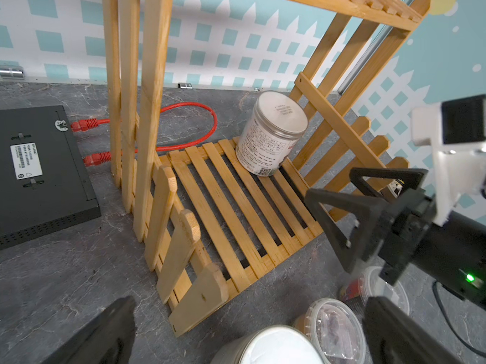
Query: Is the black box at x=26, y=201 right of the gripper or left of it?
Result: left
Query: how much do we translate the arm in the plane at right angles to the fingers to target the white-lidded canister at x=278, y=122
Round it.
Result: right 4 centimetres, up 0 centimetres
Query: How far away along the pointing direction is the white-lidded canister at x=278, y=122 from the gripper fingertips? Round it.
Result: ~27 centimetres
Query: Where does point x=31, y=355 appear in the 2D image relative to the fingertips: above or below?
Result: below
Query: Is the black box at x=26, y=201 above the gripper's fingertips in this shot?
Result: yes
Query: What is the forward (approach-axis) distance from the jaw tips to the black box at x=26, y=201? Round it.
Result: ~15 centimetres
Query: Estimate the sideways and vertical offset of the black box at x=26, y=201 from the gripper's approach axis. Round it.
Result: left 23 centimetres, down 4 centimetres
